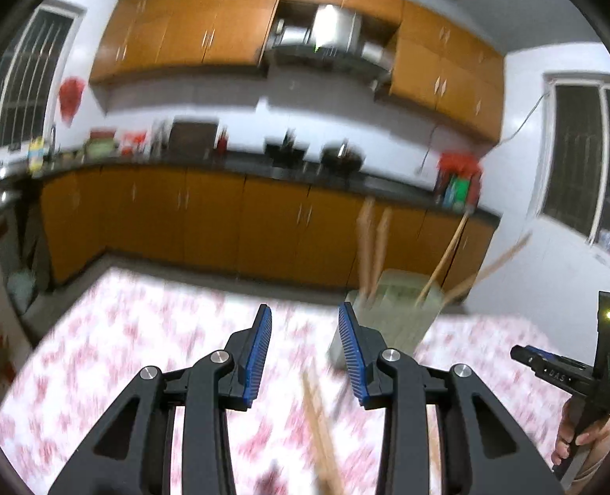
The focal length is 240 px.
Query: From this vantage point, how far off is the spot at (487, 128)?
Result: 4.6 ft
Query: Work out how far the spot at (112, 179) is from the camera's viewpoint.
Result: 4.1 ft
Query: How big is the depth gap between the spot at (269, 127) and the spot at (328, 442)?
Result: 5.0 ft
